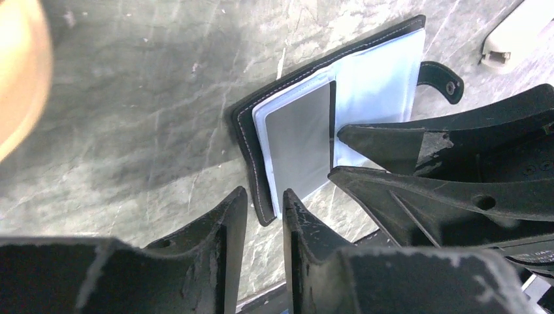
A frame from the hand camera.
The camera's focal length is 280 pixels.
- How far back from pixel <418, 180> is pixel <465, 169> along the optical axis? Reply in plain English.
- 30 mm, approximately.
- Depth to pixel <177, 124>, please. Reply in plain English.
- That's 137 mm.
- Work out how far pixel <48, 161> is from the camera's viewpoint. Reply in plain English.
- Close to 113 mm.
